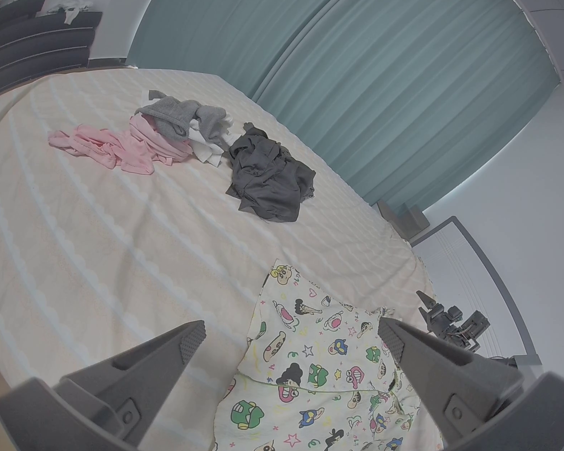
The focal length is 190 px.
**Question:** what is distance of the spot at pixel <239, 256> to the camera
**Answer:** Approximately 13.9 inches.

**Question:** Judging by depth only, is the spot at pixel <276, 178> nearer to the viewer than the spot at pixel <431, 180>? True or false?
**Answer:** True.

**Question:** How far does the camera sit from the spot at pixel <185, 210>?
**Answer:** Approximately 13.4 inches.

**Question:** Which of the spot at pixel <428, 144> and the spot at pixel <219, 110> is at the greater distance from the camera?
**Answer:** The spot at pixel <428, 144>.

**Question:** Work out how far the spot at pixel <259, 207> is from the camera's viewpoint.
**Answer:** Approximately 17.9 inches.

